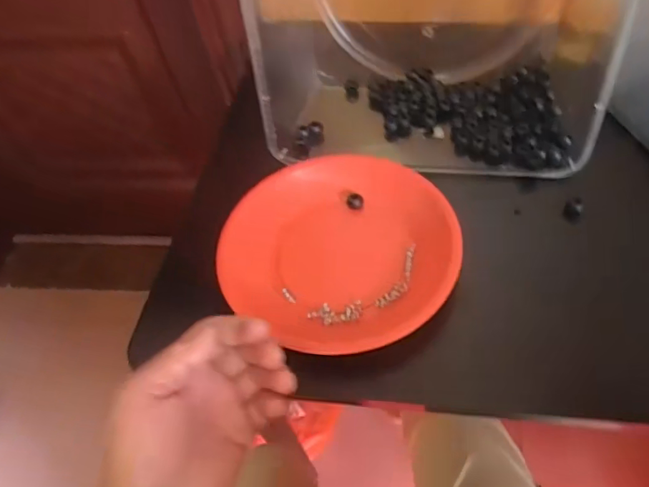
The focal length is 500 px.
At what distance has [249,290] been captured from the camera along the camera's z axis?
1.338 feet

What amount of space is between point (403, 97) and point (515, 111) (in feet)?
0.391

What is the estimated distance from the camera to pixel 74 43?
0.993 metres

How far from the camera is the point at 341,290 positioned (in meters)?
0.426

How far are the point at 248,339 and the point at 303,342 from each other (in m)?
0.068

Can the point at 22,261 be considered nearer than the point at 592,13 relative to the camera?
No

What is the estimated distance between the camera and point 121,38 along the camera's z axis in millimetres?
939

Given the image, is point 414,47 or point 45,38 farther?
point 45,38

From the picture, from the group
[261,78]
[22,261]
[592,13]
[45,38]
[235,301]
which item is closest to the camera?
[235,301]

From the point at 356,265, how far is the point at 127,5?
0.705 m

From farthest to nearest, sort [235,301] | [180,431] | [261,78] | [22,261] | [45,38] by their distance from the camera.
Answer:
[22,261] → [45,38] → [261,78] → [235,301] → [180,431]

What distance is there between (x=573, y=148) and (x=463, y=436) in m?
0.362

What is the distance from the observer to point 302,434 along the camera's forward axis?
3.050ft

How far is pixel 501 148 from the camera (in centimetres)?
46.2

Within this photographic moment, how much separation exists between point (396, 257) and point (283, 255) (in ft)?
0.325

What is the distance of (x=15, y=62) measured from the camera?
1011 millimetres

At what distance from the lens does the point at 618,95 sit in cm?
46.9

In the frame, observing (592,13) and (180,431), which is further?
(592,13)

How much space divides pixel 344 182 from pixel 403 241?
7.8cm

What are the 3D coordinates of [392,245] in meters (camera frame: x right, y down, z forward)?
(0.062, 0.001, 0.443)

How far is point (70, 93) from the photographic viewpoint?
3.602ft

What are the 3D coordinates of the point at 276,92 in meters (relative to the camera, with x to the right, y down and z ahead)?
(-0.054, -0.175, 0.582)

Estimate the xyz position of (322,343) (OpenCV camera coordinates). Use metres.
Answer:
(-0.001, 0.073, 0.366)
